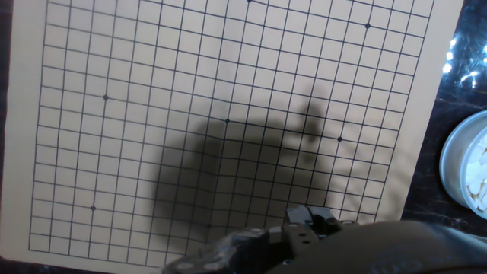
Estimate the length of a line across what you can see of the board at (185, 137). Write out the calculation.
Actual size: about 49.5 cm
Endpoints: (5, 137), (422, 137)
Apparent size = 422 - 5 = 417 px
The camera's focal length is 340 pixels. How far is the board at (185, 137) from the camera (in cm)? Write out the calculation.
Depth = focal length * actual size / apparent size = 340 * 49.5 / 417 = 40.4 cm
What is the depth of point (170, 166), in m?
0.416
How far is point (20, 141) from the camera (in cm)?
39.8
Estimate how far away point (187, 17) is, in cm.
38.2
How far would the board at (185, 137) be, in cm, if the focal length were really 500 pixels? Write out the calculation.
Depth = focal length * actual size / apparent size = 500 * 49.5 / 417 = 59.4 cm
